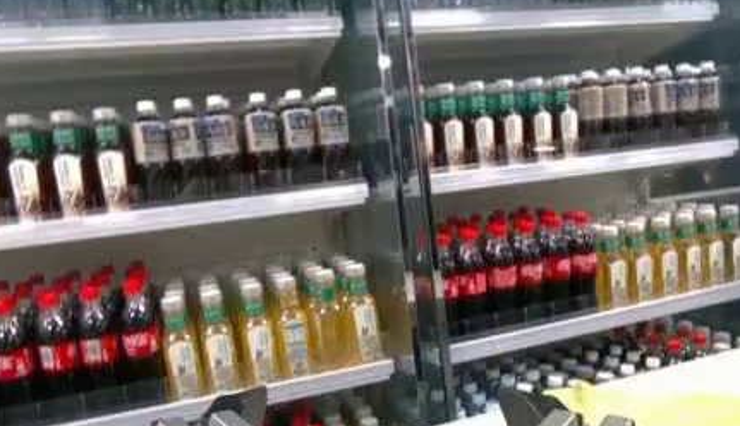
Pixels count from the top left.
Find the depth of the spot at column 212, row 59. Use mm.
1207 mm
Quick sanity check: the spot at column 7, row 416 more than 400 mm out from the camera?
Yep
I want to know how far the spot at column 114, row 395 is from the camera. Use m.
0.975 m
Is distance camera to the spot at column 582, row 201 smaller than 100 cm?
Nope
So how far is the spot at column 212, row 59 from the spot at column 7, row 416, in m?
0.784 m
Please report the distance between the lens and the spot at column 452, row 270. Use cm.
119.4 cm
